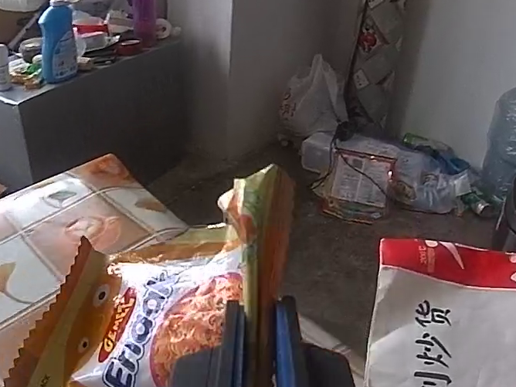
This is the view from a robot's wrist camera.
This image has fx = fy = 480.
Prompt: Find the distance between the red-and-white bag seen at (459,314) and the camera. [centimeters]
Response: 21.6 cm.

Prompt: What's the actual width across the white bag seen at (314,105)? [centimeters]
Response: 24.0 cm.

Prompt: From where this photo was taken, how far away is the white bag seen at (314,105)? [centimeters]
Response: 150.4 cm.

